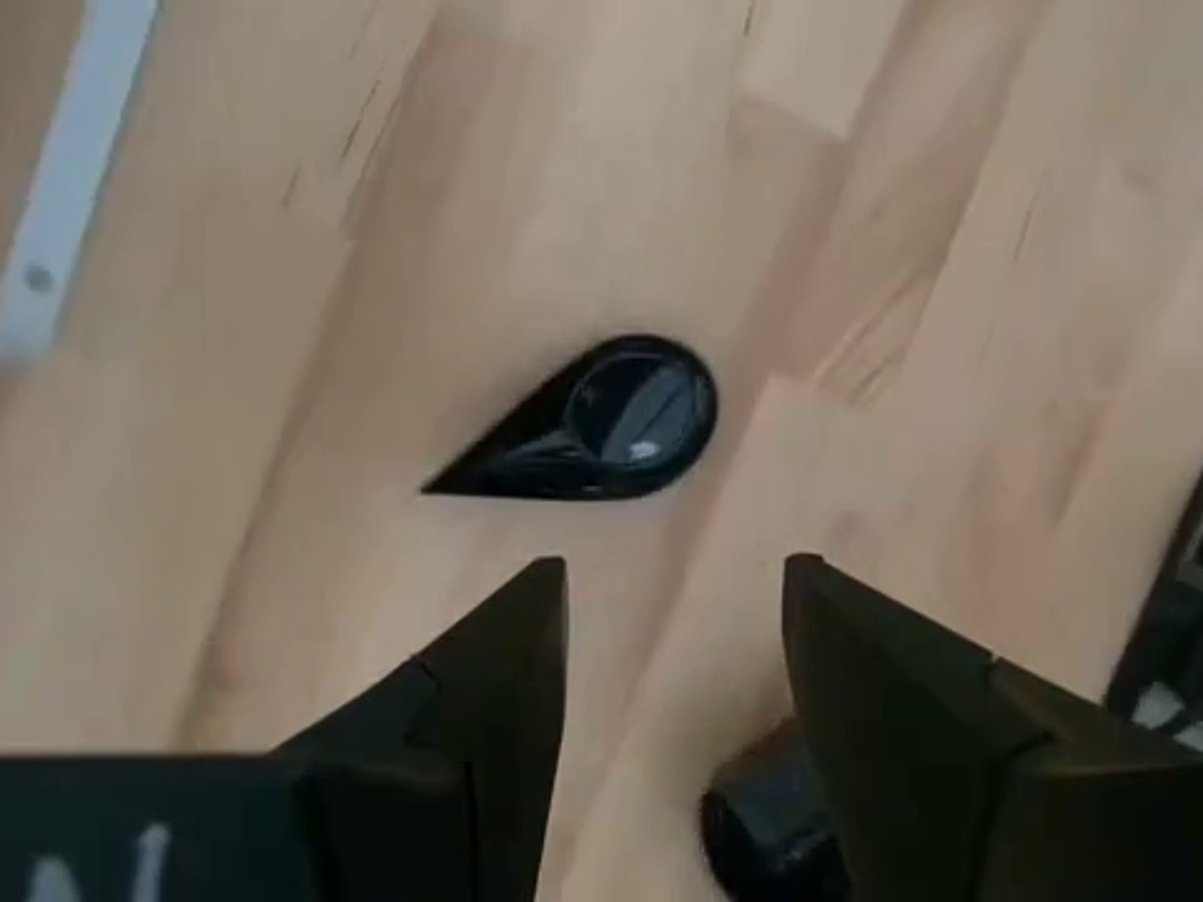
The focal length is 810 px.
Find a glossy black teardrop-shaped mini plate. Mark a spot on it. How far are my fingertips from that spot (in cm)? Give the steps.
Where the fingertips would meet: pixel (683, 602), depth ≈ 11.0 cm
Glossy black teardrop-shaped mini plate: pixel (605, 437), depth ≈ 24.9 cm
Forward = object depth - fingertip depth = 24.9 - 11.0 = 13.9 cm
Right of the fingertips ≈ -1.1 cm
Down from the fingertips ≈ -2.6 cm
Straight-line distance = √(forward² + right² + down²) = √(13.9² + (-1.1)² + (-2.6)²) = 14.2 cm
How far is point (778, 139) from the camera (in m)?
0.26
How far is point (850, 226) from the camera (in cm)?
27.3
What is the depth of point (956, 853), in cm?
6.5
